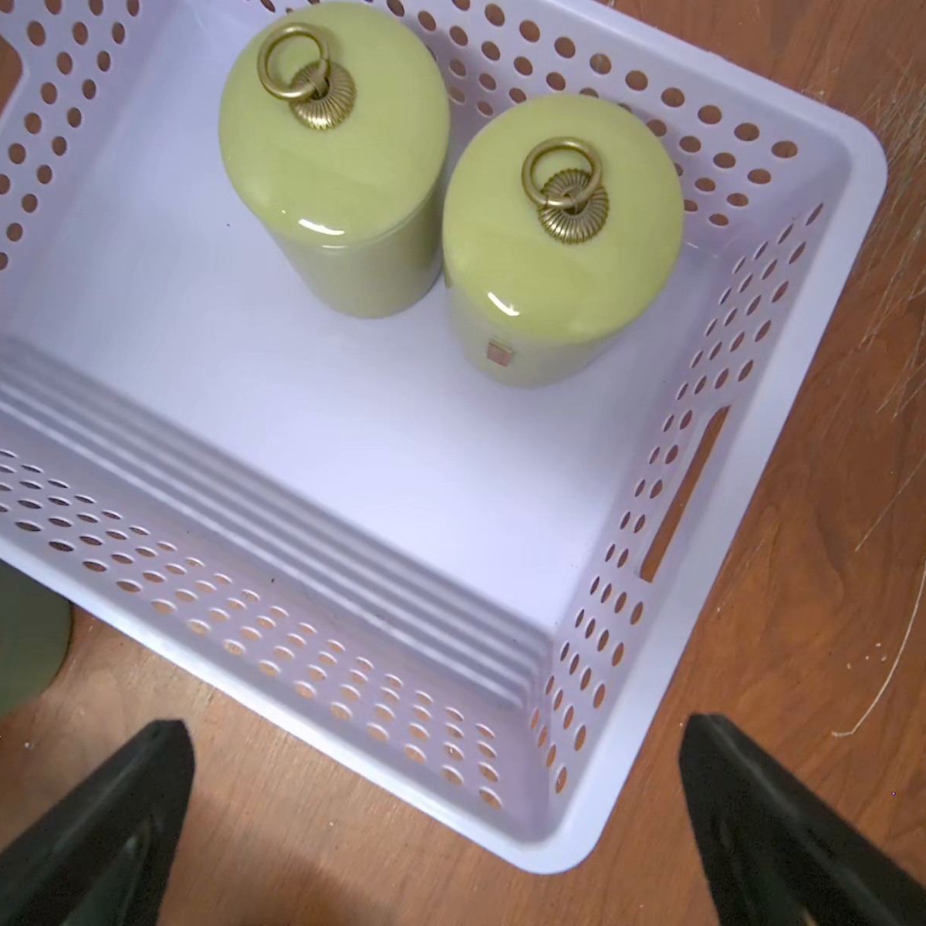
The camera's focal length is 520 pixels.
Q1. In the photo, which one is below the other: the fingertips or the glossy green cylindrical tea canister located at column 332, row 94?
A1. The fingertips appear below the glossy green cylindrical tea canister located at column 332, row 94 in the photo.

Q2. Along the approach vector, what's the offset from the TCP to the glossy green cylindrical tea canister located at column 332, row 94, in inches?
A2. 5 inches from the fingertips.

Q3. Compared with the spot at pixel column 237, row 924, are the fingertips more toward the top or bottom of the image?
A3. The fingertips are nearer the top of the image than the spot at pixel column 237, row 924.

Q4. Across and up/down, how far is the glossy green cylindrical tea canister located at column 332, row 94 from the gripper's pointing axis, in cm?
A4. Go 4 centimeters to the left and 11 centimeters up.

